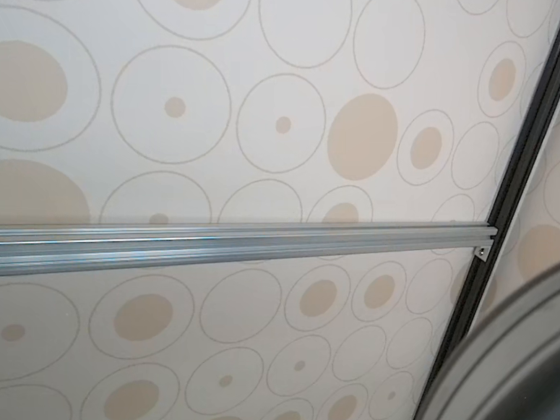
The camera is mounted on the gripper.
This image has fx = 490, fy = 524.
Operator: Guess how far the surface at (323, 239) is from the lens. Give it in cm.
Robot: 61 cm
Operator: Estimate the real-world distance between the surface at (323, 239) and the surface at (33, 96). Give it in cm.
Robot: 31 cm
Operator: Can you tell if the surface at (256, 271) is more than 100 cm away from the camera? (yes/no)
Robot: no
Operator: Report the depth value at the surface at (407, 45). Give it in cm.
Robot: 58 cm
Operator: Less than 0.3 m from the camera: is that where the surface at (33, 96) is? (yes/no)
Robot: no
